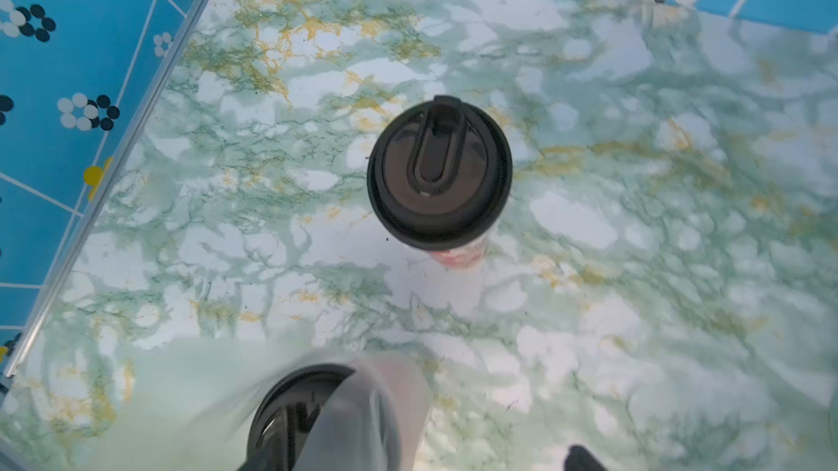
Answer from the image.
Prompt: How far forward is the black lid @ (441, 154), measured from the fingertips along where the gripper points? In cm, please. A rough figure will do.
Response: Looking down the gripper's axis, the fingertips are behind the black lid @ (441, 154) by 15 cm.

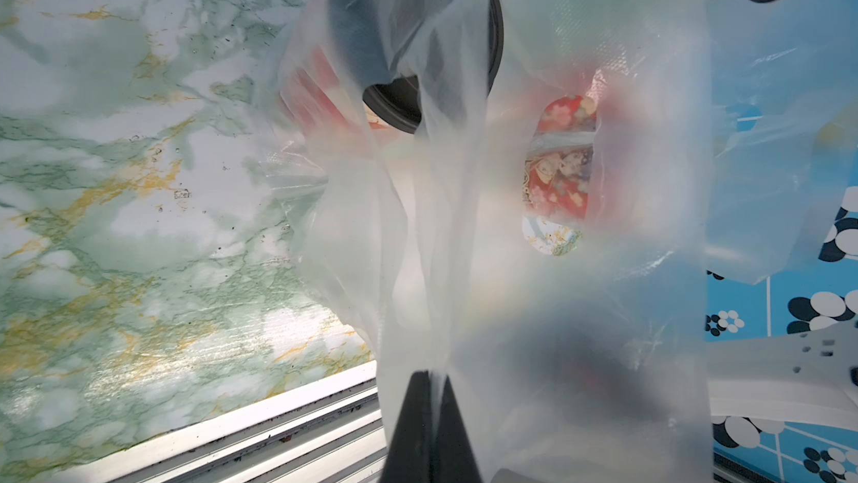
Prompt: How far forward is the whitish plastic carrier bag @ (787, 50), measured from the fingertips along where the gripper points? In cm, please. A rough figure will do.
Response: Looking down the gripper's axis, the fingertips are behind the whitish plastic carrier bag @ (787, 50) by 19 cm.

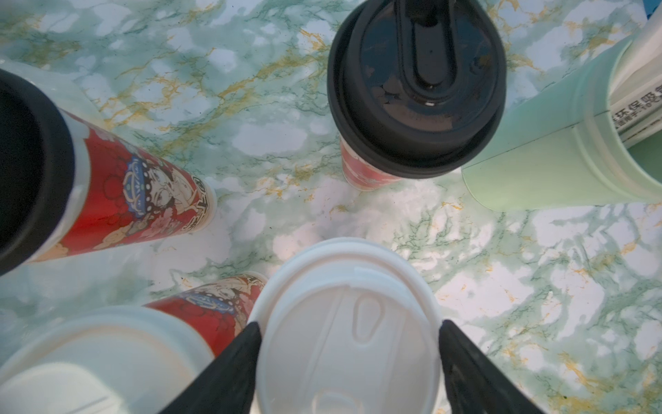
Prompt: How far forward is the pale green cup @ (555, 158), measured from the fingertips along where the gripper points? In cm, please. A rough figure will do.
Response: Looking down the gripper's axis, the fingertips are behind the pale green cup @ (555, 158) by 11 cm.

